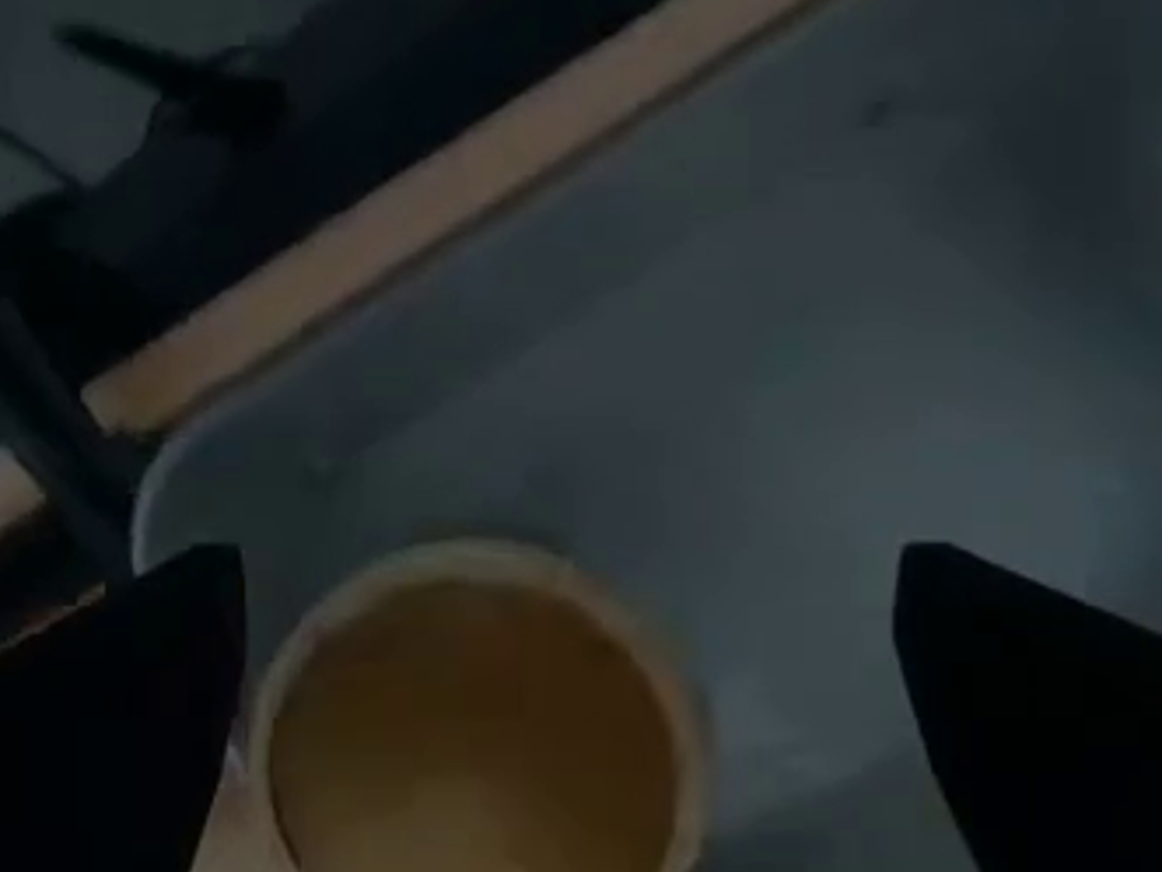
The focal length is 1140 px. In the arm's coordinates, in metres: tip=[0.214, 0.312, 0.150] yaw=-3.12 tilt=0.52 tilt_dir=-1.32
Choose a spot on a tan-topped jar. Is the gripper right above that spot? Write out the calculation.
Tan-topped jar: at (477, 765)
Spot straight below the gripper: (595, 599)
Gap right in the picture ≈ -0.015 m
Gap up in the picture ≈ -0.022 m
Picture right, in the arm's axes = (cos(yaw), sin(yaw)) = (cos(-3.12), sin(-3.12)) = (-1.000, -0.022)
Picture up, in the arm's axes = (-sin(yaw), cos(yaw)) = (0.022, -1.000)
Move = gap right * picture right + gap up * picture up = -0.015 * (-1.000, -0.022) + (-0.022) * (0.022, -1.000) = (0.015, 0.022) m
New position = tip + move = (0.214, 0.312) + (0.015, 0.022) = (0.229, 0.334) m
Distance to move = sqrt(0.015^2 + 0.022^2) = 0.027 m
Lined up (within 0.02 m)? 0.027 >= 0.02, so no
